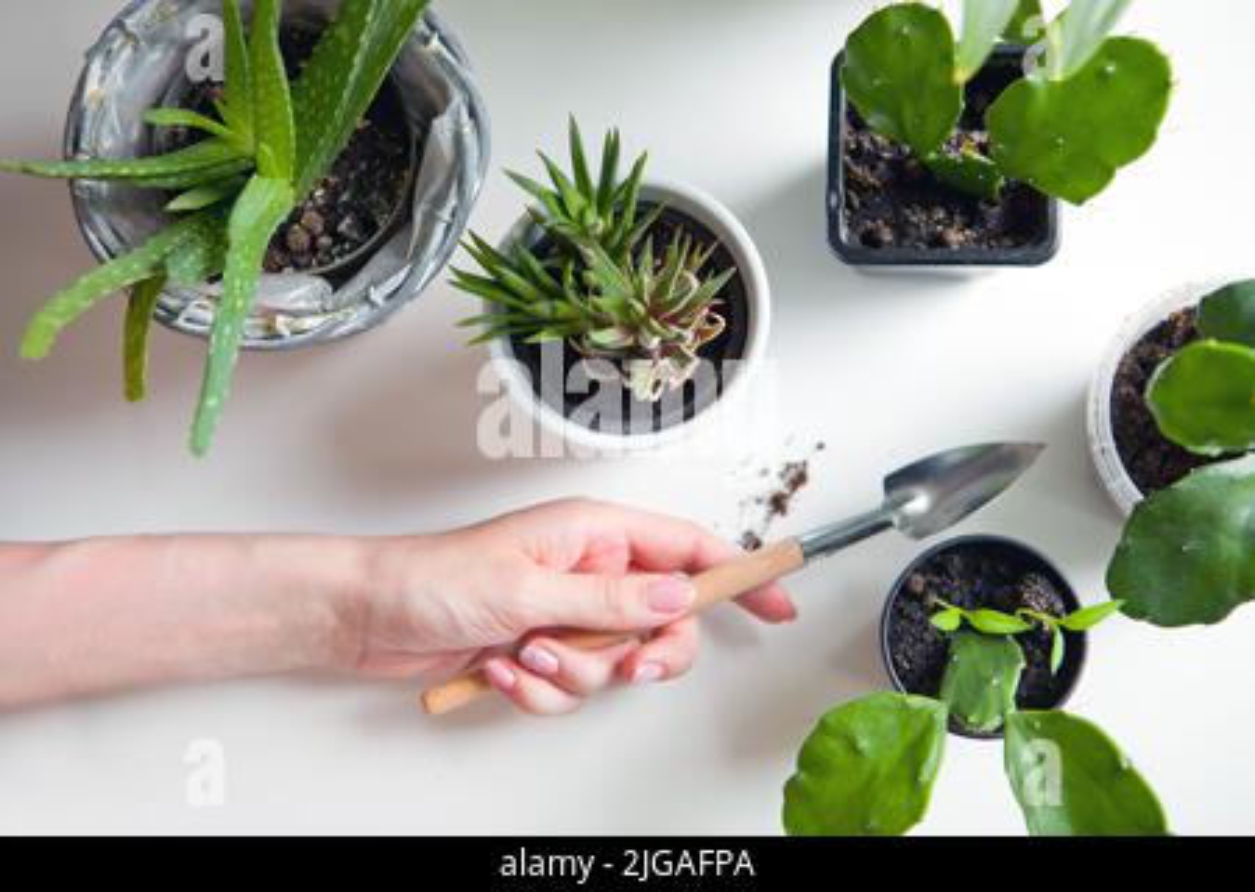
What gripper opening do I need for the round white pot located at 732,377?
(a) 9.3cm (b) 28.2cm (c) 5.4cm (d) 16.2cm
a
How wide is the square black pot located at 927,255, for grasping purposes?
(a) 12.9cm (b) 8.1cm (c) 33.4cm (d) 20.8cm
b
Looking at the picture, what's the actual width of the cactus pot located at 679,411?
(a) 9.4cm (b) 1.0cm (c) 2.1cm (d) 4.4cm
a
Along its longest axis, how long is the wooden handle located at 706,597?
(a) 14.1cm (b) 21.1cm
a
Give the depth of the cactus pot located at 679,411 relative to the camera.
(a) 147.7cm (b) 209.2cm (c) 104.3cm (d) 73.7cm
d
